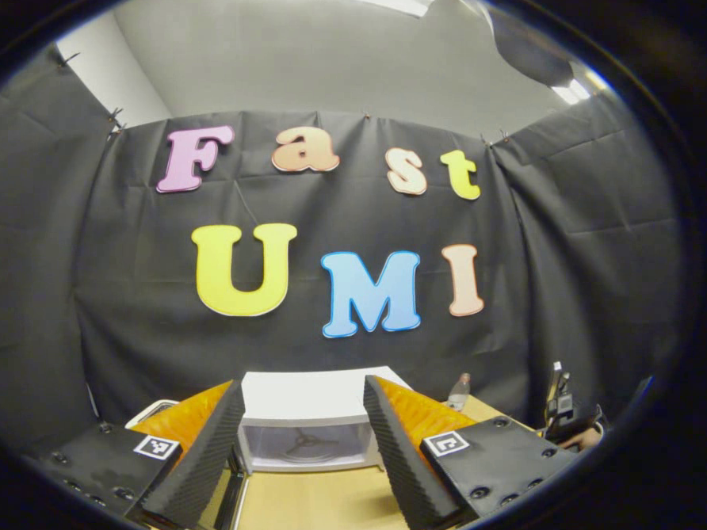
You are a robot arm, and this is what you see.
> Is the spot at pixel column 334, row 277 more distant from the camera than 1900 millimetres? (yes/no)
no
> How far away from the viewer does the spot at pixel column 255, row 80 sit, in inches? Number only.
62.9
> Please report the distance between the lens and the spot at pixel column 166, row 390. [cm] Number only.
57.7
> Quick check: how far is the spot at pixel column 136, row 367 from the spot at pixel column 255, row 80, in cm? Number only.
257.4
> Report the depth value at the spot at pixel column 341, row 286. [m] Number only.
0.842
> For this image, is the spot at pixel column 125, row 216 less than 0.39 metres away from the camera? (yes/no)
no
